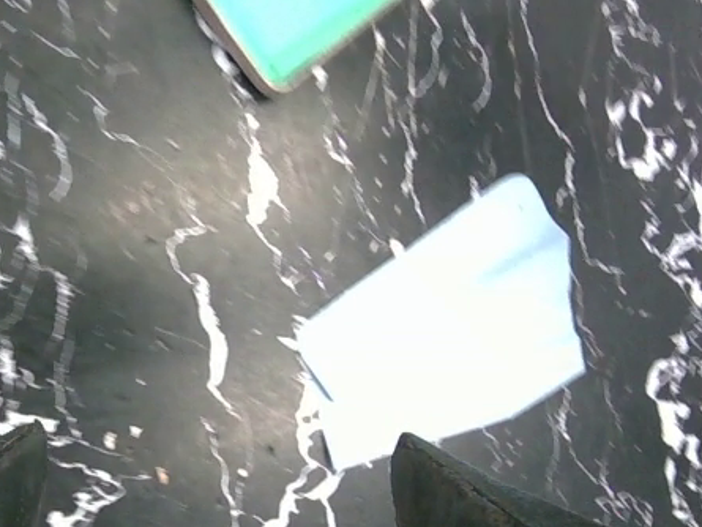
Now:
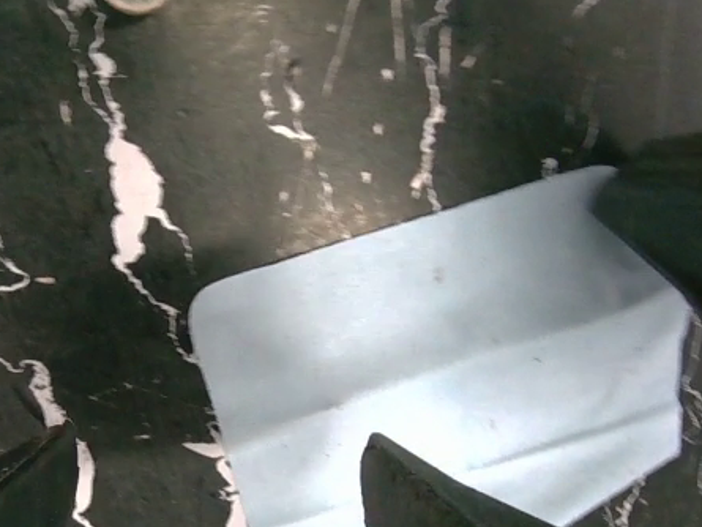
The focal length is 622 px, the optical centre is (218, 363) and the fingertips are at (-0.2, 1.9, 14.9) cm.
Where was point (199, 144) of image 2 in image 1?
[296, 163]
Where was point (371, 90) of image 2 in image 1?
[379, 140]
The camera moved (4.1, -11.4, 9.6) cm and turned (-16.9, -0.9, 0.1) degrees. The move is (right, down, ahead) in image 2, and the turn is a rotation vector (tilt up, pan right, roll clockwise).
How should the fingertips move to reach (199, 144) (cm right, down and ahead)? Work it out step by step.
In image 1: (296, 163)
Lens distortion: small
Without the rotation = (296, 163) rotated by (16.9, 0.9, -0.1) degrees = (319, -69)
Disparity in y = -69 − 144 = -213 px
Pixels from centre = -69 − 363 = -432 px
Depth = (focal length × move down − pixels from centre × move ahead) ÷ disparity = (622 × (-11.4) − (-432) × 9.6) ÷ (-213) = (-7090.8 − (-4147.2)) ÷ (-213) = -2943.6 ÷ (-213) = 13.8 cm
Right of the camera = (x − centre x) × depth ÷ focal length = (199 − 218) × 13.8 ÷ 622 = -0.4 cm
Down from the camera = (y − centre y) × depth ÷ focal length = (144 − 363) × 13.8 ÷ 622 = -4.9 cm
From the fingertips = (right, down, depth) − fingertips = (-0.4, -4.9, 13.8) − (-0.2, 1.9, 14.9) = (-0.2, -6.8, -1.1) cm
Between the fingers? no
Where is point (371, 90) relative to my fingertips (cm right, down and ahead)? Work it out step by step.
In image 1: (379, 140)
Lens distortion: small
Without the rotation = (379, 140) rotated by (16.9, 0.9, -0.1) degrees = (418, -102)
Disparity in y = -102 − 90 = -192 px
Pixels from centre = -102 − 363 = -465 px
Depth = (focal length × move down − pixels from centre × move ahead) ÷ disparity = (622 × (-11.4) − (-465) × 9.6) ÷ (-192) = (-7090.8 − (-4464)) ÷ (-192) = -2626.8 ÷ (-192) = 13.7 cm
Right of the camera = (x − centre x) × depth ÷ focal length = (371 − 218) × 13.7 ÷ 622 = 3.4 cm
Down from the camera = (y − centre y) × depth ÷ focal length = (90 − 363) × 13.7 ÷ 622 = -6.0 cm
From the fingertips = (right, down, depth) − fingertips = (3.4, -6.0, 13.7) − (-0.2, 1.9, 14.9) = (3.6, -7.9, -1.2) cm
Between the fingers? no
